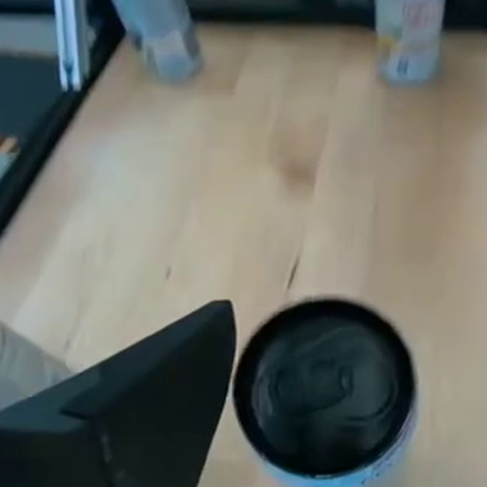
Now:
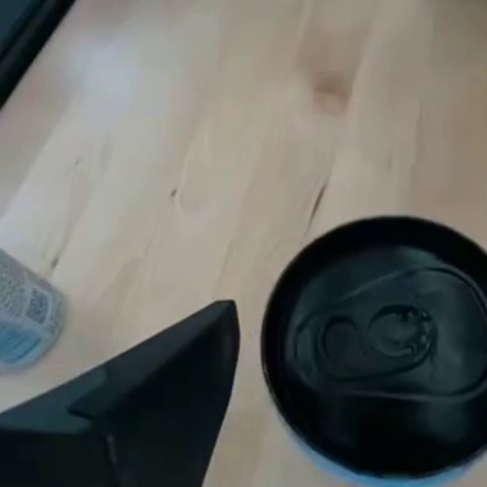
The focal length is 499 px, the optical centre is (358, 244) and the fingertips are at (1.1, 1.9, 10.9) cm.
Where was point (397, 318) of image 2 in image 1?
[326, 369]
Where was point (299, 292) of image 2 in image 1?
[259, 355]
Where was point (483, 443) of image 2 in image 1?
[383, 447]
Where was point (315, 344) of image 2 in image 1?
[270, 390]
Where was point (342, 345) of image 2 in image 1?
[289, 389]
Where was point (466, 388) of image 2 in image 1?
[374, 414]
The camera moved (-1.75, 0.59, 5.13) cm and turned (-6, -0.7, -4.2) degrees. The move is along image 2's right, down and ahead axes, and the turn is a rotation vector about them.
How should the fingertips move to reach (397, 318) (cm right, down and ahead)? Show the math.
In image 1: (326, 369)
Lens distortion: small
With the camera's turn undone = (326, 369) rotated by (6, 0.7, 4.2) degrees = (326, 312)
Parallax in x = 326 - 397 = -71 px
Pixels from centre = 326 - 358 = -32 px
Depth = (focal length * move right - pixels from centre * move ahead) / parallax = (499 * (-1.75) - (-32) * 5.13) / (-71) = (-873.25 - (-164.16)) / (-71) = -709.09 / (-71) = 10.0 cm
Right of the camera = (x - centre x) * depth / focal length = (397 - 358) * 10.0 / 499 = 0.8 cm
Down from the camera = (y - centre y) * depth / focal length = (318 - 244) * 10.0 / 499 = 1.5 cm
From the fingertips = (right, down, depth) - fingertips = (0.8, 1.5, 10.0) - (1.1, 1.9, 10.9) = (-0.3, -0.4, -0.9) cm
Is that point where the fingertips would close? yes
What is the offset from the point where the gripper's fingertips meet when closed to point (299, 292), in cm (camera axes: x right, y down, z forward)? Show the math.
In image 1: (259, 355)
Lens distortion: small
With the camera's turn undone = (259, 355) rotated by (6, 0.7, 4.2) degrees = (261, 294)
Parallax in x = 261 - 299 = -38 px
Pixels from centre = 261 - 358 = -97 px
Depth = (focal length * move right - pixels from centre * move ahead) / parallax = (499 * (-1.75) - (-97) * 5.13) / (-38) = (-873.25 - (-497.61)) / (-38) = -375.64 / (-38) = 9.9 cm
Right of the camera = (x - centre x) * depth / focal length = (299 - 358) * 9.9 / 499 = -1.2 cm
Down from the camera = (y - centre y) * depth / focal length = (292 - 244) * 9.9 / 499 = 1.0 cm
From the fingertips = (right, down, depth) - fingertips = (-1.2, 1.0, 9.9) - (1.1, 1.9, 10.9) = (-2.3, -0.9, -1.0) cm
Is that point where the fingertips would close? maybe
